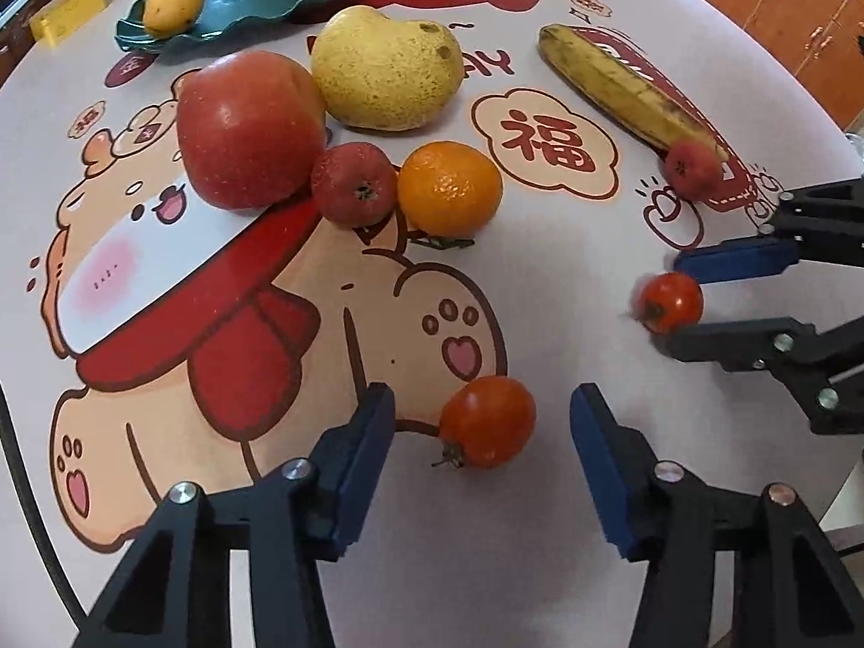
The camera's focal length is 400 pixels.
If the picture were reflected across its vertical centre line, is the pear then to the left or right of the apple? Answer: left
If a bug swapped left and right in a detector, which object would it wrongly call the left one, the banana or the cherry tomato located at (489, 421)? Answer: the banana
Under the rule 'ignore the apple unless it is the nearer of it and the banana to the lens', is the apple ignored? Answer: no
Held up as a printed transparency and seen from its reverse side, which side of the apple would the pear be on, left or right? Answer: left
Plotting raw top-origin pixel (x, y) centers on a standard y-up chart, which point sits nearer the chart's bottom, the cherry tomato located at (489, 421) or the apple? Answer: the apple
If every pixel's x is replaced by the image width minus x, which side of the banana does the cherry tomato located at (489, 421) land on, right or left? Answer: right
